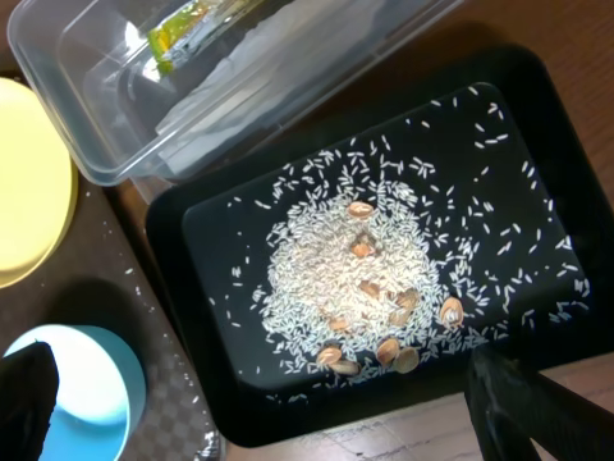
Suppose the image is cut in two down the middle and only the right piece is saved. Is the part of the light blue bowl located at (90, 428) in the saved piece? No
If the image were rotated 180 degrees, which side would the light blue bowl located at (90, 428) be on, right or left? Right
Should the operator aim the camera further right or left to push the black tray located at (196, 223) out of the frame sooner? Right
